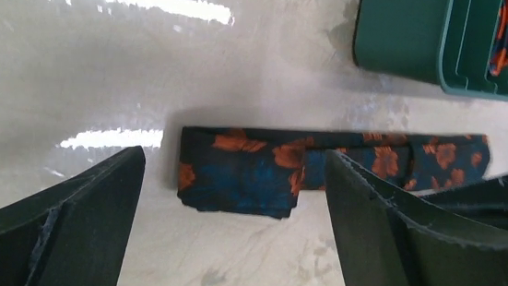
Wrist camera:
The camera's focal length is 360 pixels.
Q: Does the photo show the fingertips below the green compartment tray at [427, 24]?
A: Yes.
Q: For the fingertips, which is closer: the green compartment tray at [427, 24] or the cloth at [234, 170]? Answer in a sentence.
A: From the fingertips, the nearer of the green compartment tray and the cloth at [234, 170] is the cloth.
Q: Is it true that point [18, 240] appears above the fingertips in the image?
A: No.
